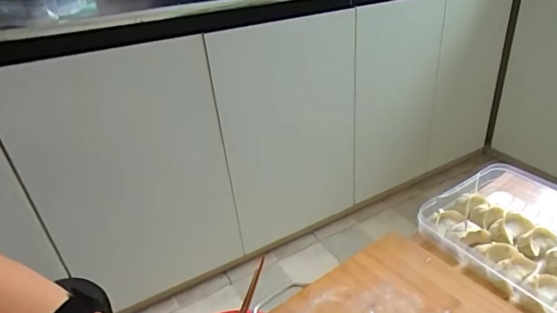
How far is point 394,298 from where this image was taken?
431 mm

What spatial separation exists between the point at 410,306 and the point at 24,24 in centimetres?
79.9

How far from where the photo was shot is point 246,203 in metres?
1.901

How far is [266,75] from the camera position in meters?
1.279

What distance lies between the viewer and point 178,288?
1.264 meters

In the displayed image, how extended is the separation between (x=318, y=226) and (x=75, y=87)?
789mm

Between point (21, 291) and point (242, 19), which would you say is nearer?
point (21, 291)

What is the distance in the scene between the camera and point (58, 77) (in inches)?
43.59

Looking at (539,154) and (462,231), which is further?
(539,154)

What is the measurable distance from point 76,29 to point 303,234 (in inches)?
32.67

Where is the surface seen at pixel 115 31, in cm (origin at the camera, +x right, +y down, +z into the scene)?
(-32.6, -25.4, 94.4)

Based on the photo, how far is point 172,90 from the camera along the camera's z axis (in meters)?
1.097

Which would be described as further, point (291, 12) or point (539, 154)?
point (539, 154)

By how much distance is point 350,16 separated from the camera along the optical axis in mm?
1146

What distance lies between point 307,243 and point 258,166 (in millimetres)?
512

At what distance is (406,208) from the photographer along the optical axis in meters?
1.498

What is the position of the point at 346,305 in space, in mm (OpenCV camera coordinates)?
(73, 157, 431)

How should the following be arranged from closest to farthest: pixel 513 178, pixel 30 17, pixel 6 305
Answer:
pixel 6 305 → pixel 513 178 → pixel 30 17

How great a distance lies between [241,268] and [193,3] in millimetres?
726

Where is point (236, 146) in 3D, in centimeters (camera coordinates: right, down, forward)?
(-14.4, -3.4, 161.2)

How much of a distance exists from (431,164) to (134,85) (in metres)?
1.162

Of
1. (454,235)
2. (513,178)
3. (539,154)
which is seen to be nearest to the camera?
(454,235)

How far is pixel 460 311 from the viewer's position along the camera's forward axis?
40.4 centimetres
